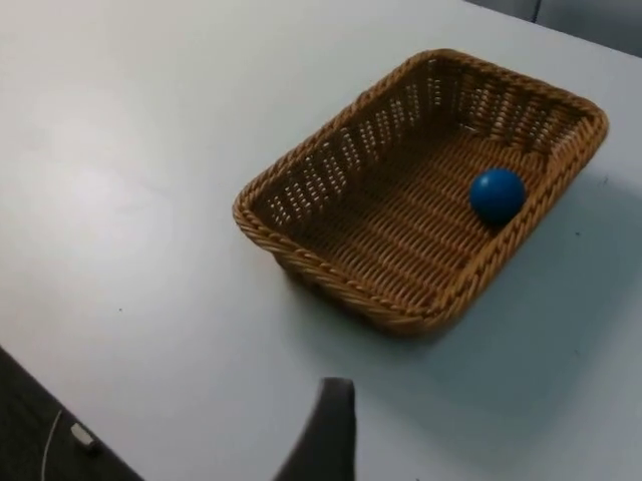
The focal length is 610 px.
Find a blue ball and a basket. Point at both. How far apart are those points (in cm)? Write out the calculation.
Blue ball: at (498, 192), depth ≈ 49.0 cm
Basket: at (362, 212), depth ≈ 52.9 cm
Offset in the image plane ≈ 10.6 cm
Depth offset = 52.9 - 49.0 = 3.9 cm
Distance = sqrt(offset in the image plane^2 + depth offset^2) = sqrt(10.6^2 + 3.9^2) = 11.3 cm
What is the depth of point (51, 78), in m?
0.673
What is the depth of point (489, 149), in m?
0.584
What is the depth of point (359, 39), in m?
0.728
